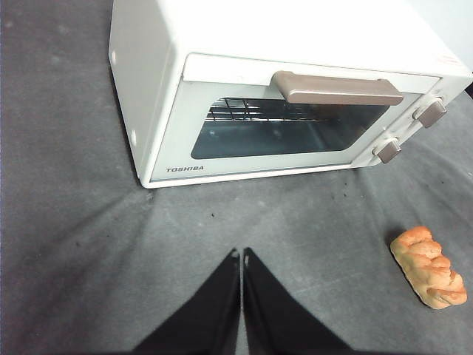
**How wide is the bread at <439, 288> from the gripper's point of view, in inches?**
Looks like 2.2 in.

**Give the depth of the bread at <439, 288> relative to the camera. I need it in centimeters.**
The depth is 40.5 cm.

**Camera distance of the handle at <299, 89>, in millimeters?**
Its depth is about 260 mm.

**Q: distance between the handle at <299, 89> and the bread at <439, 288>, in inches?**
12.4 in or so.

